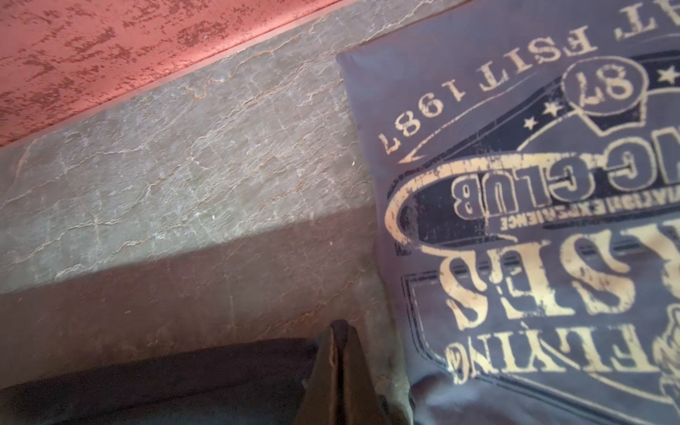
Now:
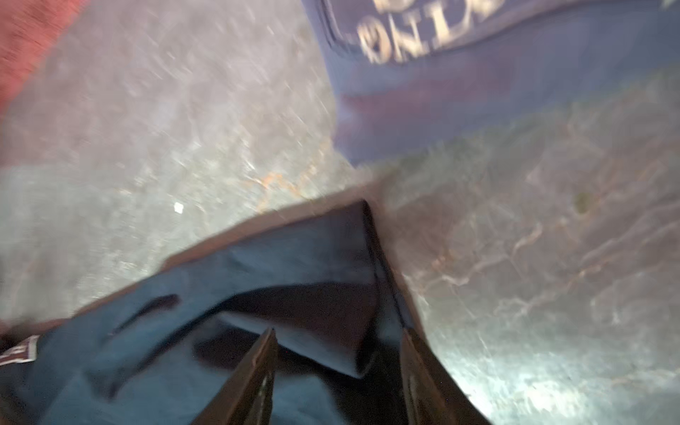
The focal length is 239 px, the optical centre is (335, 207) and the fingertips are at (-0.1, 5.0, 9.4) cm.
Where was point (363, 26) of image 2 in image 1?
[450, 351]
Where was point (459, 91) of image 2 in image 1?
out of view
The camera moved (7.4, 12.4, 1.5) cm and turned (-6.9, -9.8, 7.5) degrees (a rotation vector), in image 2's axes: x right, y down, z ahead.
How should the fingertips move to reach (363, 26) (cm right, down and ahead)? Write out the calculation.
Match in image 1: (450, 351)
Lens distortion: small
Without the rotation = (450, 351) rotated by (6.9, 9.8, -7.5) degrees = (514, 308)
Parallax in y = 308 - 26 = 282 px
Pixels from centre = 308 - 207 = 101 px
Depth = (focal length * move down - pixels from centre * move ahead) / parallax = (239 * 12.4 - 101 * 1.5) / 282 = (2963.6 - 151.5) / 282 = 2812.1 / 282 = 10.0 cm
Right of the camera: about 1.2 cm
Down from the camera: about -7.1 cm
Offset = (right, down, depth) - fingertips = (1.2, -7.1, 10.0) - (-0.1, 5.0, 9.4) = (1.3, -12.1, 0.6) cm
Is that point where the fingertips would close? no
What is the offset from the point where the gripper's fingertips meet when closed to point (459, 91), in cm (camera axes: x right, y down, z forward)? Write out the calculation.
Match in image 1: out of view, so can't triangulate
Depth: about 9.2 cm
Right of the camera: about 4.8 cm
Down from the camera: about -4.2 cm
Offset = (right, down, depth) - fingertips = (4.8, -4.2, 9.2) - (-0.1, 5.0, 9.4) = (4.9, -9.2, -0.2) cm
Is that point where the fingertips would close? no
